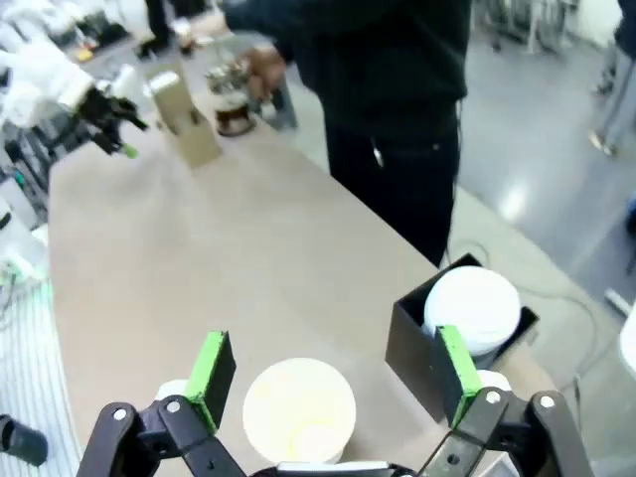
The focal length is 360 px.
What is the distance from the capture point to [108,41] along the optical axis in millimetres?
1673

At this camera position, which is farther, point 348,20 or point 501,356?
point 348,20

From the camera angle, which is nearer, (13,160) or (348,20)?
(348,20)

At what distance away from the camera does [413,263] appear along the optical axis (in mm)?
546

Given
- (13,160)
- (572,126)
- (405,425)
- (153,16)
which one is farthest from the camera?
(153,16)

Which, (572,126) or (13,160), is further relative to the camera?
(572,126)

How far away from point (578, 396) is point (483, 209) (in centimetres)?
110.0

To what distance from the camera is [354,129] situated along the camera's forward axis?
25.70 inches

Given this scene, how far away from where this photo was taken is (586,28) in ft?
13.094

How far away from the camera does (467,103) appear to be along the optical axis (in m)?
2.643

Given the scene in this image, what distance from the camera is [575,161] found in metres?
2.086

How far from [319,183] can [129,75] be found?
0.430m

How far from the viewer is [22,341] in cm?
65.7

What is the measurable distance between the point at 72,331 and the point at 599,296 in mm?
2028

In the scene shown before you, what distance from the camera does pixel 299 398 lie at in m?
0.326

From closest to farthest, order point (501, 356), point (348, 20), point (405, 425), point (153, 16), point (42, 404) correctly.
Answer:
point (501, 356), point (405, 425), point (348, 20), point (42, 404), point (153, 16)

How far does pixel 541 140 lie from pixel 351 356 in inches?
102.36

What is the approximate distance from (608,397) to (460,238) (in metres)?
1.073

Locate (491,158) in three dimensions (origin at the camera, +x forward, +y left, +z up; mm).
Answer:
(2141, -1129, 577)

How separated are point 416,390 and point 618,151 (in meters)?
3.102

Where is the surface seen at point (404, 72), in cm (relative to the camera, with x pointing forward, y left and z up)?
(52.3, -13.8, 27.9)

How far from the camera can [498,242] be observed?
5.494ft

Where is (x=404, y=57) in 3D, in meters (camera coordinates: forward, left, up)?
(0.505, -0.135, 0.298)
